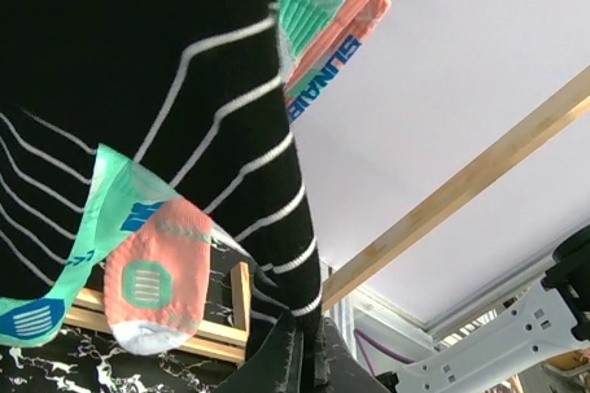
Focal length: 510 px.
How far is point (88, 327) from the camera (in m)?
0.49
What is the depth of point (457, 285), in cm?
89.8
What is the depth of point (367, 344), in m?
0.80
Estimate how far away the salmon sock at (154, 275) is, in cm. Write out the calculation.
Real size: about 9.2 cm
Edge pixels: (105, 272), (208, 279)
Apparent size = sqrt((208 - 105)^2 + (279 - 272)^2) = 103 px
Depth = focal length * real size / apparent size = 510 * 9.2 / 103 = 45.6 cm
